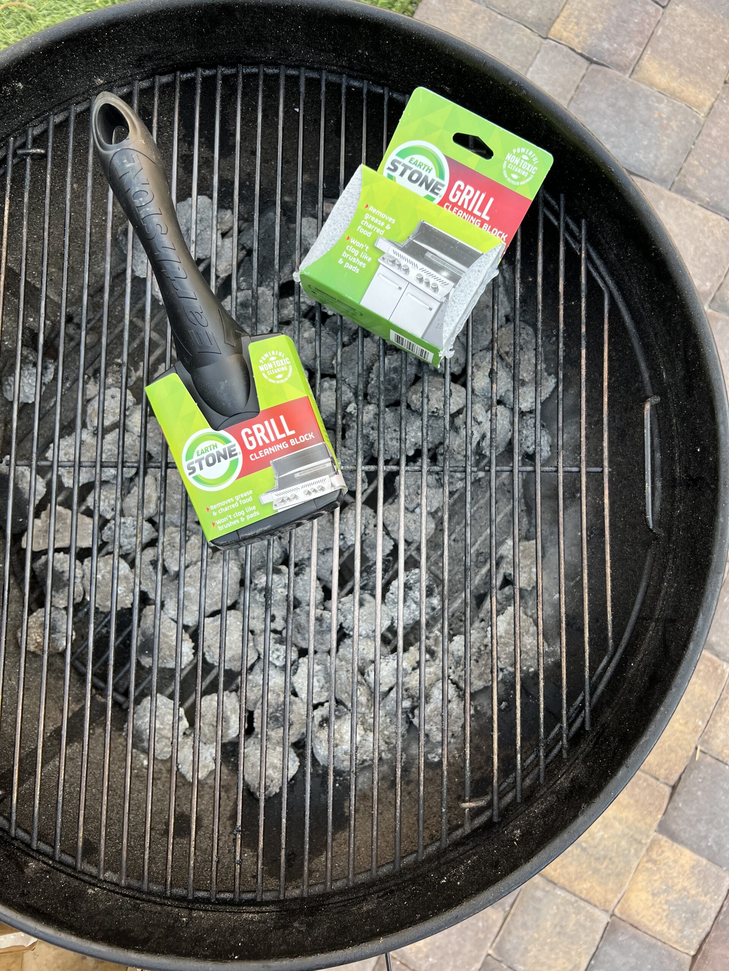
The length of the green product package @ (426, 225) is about 15.1 centimeters.
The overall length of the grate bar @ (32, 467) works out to 49.0 centimeters.
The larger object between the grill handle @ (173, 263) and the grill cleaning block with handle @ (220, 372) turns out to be the grill cleaning block with handle.
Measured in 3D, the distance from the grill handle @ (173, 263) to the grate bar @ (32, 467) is 20.7 centimeters.
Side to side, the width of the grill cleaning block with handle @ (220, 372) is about 9.2 centimeters.
